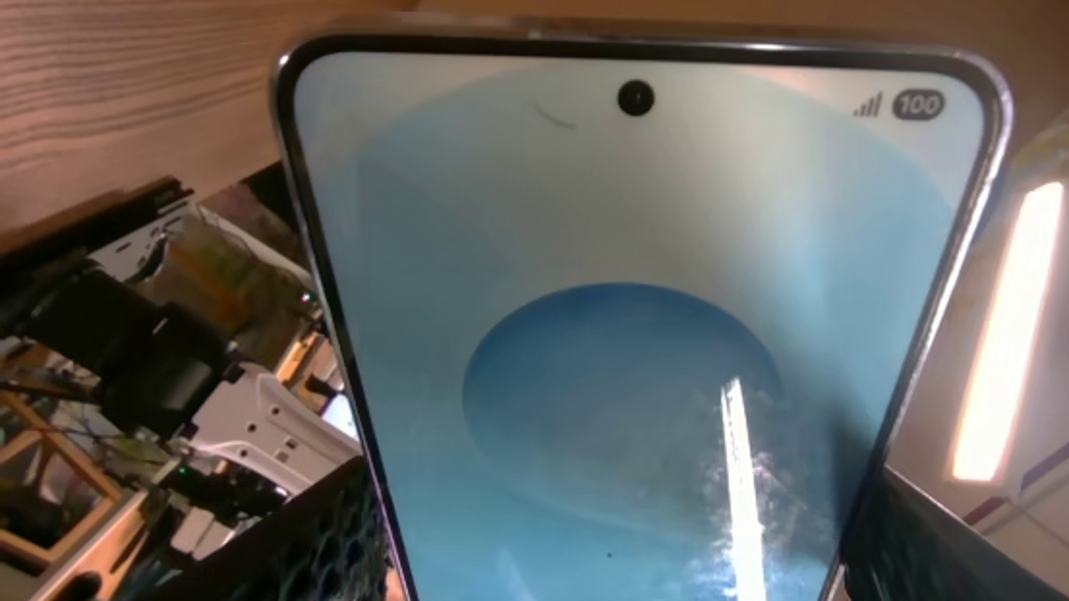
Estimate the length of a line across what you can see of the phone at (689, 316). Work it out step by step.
Actual size ≈ 7.0 cm
Opposite edges: (329, 316), (938, 316)
Size in the image = 938 − 329 = 609 px
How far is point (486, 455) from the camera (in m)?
0.083
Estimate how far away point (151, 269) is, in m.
0.557
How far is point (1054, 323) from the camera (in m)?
2.064
